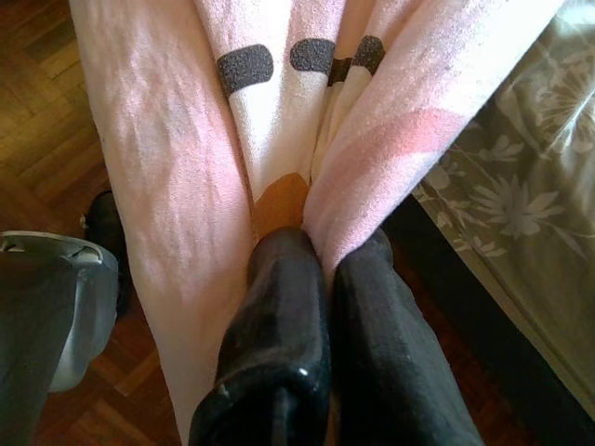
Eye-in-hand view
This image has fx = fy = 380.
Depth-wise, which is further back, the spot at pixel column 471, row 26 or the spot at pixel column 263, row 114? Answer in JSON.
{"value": "spot at pixel column 263, row 114"}

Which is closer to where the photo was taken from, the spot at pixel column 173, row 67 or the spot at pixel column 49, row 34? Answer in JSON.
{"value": "spot at pixel column 173, row 67"}

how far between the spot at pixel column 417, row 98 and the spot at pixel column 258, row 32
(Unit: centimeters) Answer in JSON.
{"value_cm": 4.5}

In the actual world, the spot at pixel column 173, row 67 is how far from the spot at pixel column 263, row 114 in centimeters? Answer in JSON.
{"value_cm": 3.1}

